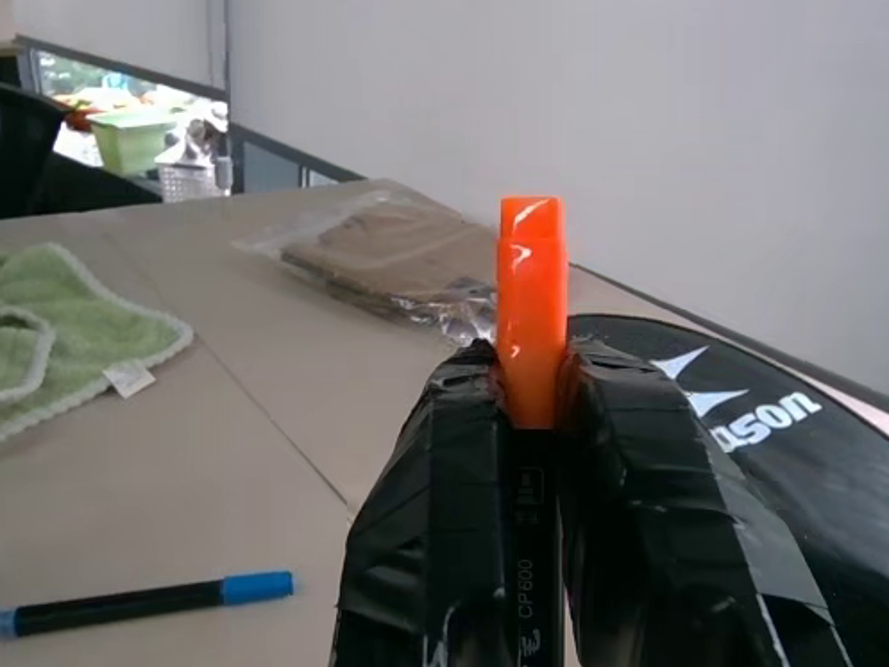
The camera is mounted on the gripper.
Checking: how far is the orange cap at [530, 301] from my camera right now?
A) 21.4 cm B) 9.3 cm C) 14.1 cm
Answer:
B
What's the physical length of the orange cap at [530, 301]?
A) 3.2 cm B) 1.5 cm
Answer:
A
